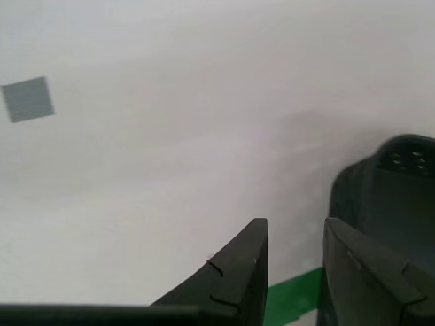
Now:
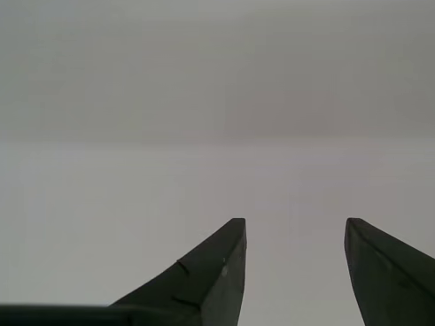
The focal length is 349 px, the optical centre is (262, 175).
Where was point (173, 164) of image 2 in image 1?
out of view
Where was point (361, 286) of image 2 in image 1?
on the gripper
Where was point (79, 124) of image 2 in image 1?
out of view
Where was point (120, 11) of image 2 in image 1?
out of view
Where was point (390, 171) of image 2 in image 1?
out of view
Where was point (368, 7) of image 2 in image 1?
out of view
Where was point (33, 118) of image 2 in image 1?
out of view
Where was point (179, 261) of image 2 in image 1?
on the gripper
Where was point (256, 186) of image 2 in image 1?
out of view
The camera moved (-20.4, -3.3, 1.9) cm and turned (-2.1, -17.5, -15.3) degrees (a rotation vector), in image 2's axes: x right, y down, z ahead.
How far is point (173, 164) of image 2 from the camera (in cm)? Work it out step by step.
Match in image 1: out of view, so can't triangulate
Estimated depth ≈ 22.4 cm
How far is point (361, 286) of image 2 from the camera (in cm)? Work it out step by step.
Match in image 1: it moves with the camera, so can't triangulate
Estimated depth ≈ 9.0 cm
